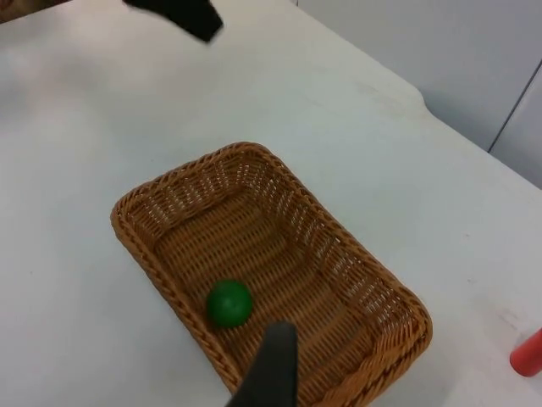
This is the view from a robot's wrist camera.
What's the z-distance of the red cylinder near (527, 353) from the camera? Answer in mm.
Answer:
Approximately 496 mm.
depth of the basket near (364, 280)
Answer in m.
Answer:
Approximately 0.514 m.
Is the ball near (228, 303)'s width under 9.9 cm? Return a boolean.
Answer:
True
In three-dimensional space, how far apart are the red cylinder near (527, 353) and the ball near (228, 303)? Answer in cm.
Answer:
Approximately 28.8 cm.
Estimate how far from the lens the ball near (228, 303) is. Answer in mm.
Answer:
Approximately 483 mm.
